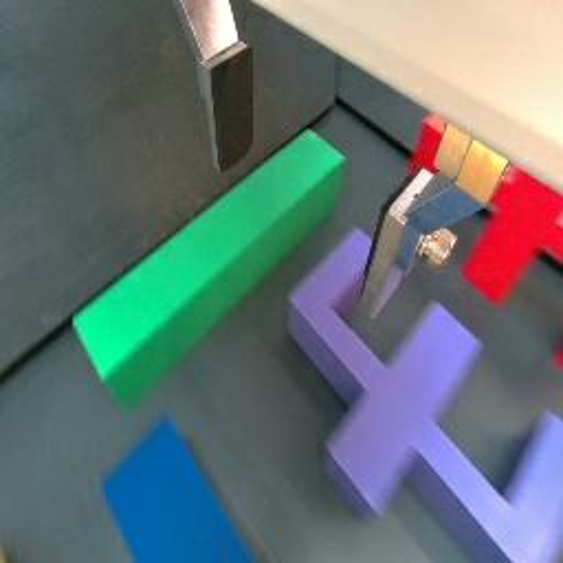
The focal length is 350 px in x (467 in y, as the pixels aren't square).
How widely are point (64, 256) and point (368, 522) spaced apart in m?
0.220

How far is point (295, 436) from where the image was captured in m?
0.204

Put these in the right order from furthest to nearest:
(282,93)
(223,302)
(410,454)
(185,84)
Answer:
(282,93), (185,84), (223,302), (410,454)

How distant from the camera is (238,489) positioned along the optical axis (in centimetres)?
19.0

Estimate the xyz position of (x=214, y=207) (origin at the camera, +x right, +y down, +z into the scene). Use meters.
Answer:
(-0.041, -0.039, 0.235)

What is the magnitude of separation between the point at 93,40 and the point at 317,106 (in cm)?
19.4

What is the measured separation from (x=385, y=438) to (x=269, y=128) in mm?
215

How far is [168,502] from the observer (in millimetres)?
153

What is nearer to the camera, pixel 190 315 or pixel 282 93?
pixel 190 315

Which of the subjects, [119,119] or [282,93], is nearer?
[119,119]

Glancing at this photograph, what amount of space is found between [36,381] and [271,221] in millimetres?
168

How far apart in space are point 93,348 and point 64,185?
0.090 metres

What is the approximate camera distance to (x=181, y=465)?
161mm

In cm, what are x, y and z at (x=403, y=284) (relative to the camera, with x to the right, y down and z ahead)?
(9.6, 0.0, 25.6)

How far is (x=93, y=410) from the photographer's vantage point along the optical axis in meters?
0.208

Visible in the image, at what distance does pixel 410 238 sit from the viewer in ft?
0.367

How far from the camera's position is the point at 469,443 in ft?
0.671

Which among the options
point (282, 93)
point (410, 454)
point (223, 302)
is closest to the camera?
point (410, 454)

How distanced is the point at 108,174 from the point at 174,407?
0.127 meters

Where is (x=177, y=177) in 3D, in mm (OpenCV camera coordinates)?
(-74, -61, 261)

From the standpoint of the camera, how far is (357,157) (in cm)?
32.0

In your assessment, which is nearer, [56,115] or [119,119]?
[56,115]

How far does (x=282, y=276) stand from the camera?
25.7cm
